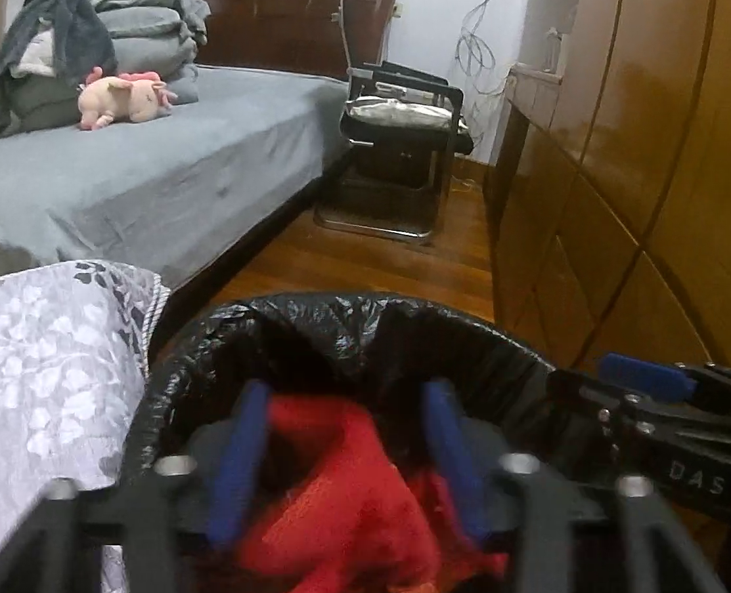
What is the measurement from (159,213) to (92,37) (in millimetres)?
815

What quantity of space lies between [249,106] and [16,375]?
1222mm

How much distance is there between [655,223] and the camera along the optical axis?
421 millimetres

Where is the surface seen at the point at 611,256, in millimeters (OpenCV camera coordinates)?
(383, -59, 539)

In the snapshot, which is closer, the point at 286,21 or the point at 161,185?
the point at 161,185

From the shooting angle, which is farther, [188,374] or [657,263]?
[657,263]

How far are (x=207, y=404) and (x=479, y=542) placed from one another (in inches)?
8.18

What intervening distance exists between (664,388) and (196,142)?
994 millimetres

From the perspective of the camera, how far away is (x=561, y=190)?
0.84 meters

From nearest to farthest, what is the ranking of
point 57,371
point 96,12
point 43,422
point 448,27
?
point 43,422 < point 57,371 < point 96,12 < point 448,27

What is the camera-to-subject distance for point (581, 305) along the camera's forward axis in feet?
2.04

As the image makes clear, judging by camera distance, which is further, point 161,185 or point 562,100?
point 562,100

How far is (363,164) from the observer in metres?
1.99

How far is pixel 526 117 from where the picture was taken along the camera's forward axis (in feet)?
4.60

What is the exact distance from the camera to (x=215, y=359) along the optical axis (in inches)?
9.74

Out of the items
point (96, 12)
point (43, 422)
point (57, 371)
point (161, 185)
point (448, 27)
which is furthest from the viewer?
point (448, 27)

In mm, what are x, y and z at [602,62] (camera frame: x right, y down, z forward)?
(507, -483, 631)

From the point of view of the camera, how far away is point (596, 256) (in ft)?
1.97

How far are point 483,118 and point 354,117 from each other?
1108 mm

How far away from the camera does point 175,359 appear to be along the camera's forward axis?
9.18 inches

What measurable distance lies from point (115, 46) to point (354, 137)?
0.92 metres

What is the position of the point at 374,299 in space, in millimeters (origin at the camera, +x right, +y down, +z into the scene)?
(8, 3, 337)

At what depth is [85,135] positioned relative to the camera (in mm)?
826
